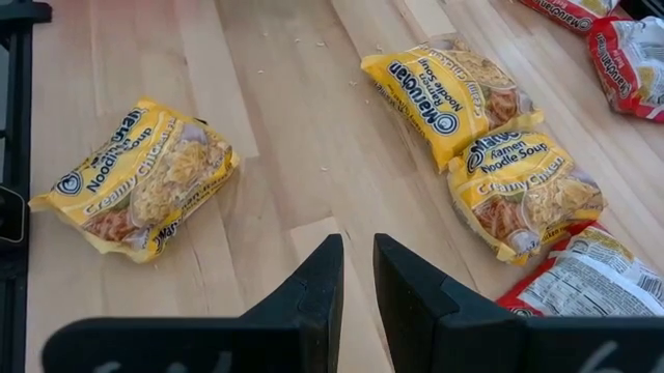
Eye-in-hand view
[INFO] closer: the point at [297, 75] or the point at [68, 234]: the point at [68, 234]
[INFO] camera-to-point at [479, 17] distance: 0.43 metres
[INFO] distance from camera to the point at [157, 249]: 0.25 metres
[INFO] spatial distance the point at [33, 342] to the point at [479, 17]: 0.56 metres
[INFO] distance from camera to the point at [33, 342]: 0.24 metres
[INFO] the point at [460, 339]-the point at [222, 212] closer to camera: the point at [460, 339]
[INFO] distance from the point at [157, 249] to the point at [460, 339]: 0.25 metres
